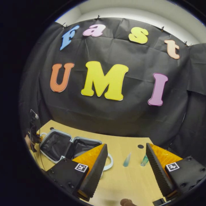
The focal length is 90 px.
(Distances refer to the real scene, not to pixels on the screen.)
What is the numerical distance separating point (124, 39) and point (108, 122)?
0.885 m

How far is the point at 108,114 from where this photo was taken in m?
0.749

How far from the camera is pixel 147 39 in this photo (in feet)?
1.920

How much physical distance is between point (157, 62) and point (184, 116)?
72.0 cm

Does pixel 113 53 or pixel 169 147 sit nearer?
pixel 113 53

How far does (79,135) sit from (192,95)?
4.068ft

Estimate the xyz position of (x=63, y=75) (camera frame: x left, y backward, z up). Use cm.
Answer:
(40.9, -79.0, 29.8)

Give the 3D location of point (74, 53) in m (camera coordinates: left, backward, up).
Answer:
(0.326, -0.737, 0.539)

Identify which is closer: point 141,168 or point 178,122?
point 141,168

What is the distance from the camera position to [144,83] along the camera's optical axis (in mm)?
650

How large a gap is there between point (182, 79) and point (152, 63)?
1.294ft

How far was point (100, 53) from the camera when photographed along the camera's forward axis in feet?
2.239

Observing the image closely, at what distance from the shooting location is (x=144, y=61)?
2.094ft

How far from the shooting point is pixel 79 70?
75.1 centimetres

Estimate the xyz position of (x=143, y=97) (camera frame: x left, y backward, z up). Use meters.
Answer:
(-0.318, -0.663, 0.055)

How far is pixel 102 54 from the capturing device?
2.240ft

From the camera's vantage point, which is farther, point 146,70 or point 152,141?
point 152,141

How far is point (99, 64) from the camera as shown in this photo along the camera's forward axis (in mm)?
699

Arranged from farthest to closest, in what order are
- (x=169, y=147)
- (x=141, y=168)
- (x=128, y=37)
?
(x=169, y=147), (x=128, y=37), (x=141, y=168)

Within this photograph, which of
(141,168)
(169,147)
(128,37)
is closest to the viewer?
(141,168)

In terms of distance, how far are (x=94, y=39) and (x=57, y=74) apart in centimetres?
52.8

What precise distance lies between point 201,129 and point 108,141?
922mm

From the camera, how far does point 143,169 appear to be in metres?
0.373
